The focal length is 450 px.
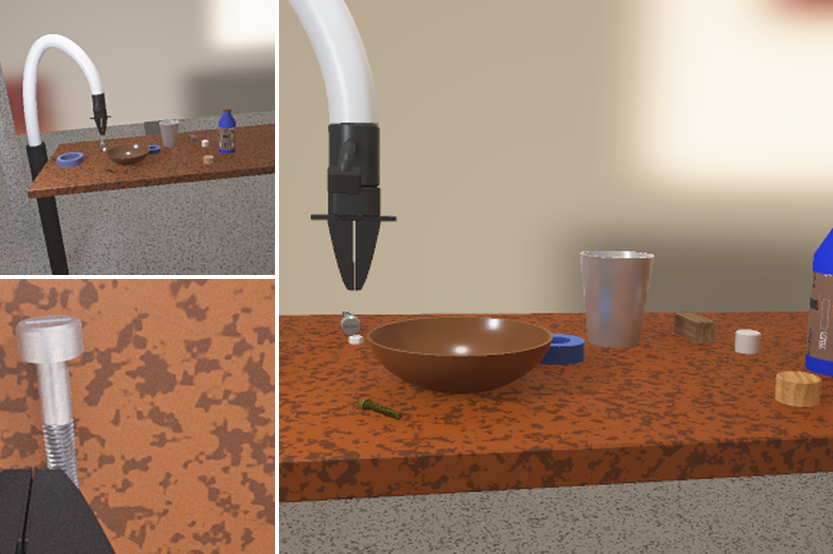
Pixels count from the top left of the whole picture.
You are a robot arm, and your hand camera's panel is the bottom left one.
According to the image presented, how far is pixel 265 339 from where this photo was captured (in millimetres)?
177

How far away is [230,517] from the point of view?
20.9 cm

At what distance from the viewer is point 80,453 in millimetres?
186

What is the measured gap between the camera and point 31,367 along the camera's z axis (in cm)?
16.7

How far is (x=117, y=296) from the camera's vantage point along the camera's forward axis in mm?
162

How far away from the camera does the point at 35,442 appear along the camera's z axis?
0.592 ft

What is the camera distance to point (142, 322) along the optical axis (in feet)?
0.55

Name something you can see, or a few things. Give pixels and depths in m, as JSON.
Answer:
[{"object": "bolt", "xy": [52, 372], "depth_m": 0.152}]

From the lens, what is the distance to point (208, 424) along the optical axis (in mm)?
189
